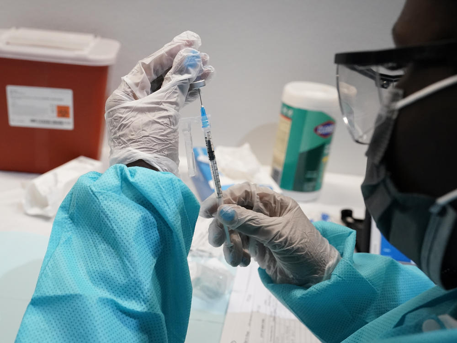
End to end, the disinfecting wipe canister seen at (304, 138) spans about eighteen centimetres.
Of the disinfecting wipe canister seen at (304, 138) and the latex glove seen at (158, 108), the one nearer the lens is the latex glove.
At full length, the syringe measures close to seventeen centimetres.
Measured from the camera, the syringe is sixty-four centimetres away.
